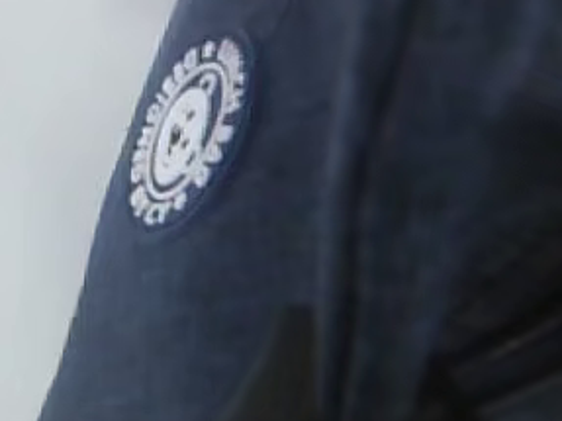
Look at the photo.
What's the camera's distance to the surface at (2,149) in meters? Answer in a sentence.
Measured from the camera, the surface at (2,149) is 0.226 m away.
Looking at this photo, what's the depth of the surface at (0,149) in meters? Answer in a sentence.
The camera is separated from the surface at (0,149) by 0.226 m.
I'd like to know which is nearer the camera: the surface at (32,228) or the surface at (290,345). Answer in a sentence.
Between the surface at (32,228) and the surface at (290,345), the one that comes first in depth is the surface at (290,345).
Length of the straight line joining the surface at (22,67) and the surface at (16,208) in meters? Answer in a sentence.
The straight-line distance between the surface at (22,67) and the surface at (16,208) is 0.035 m.
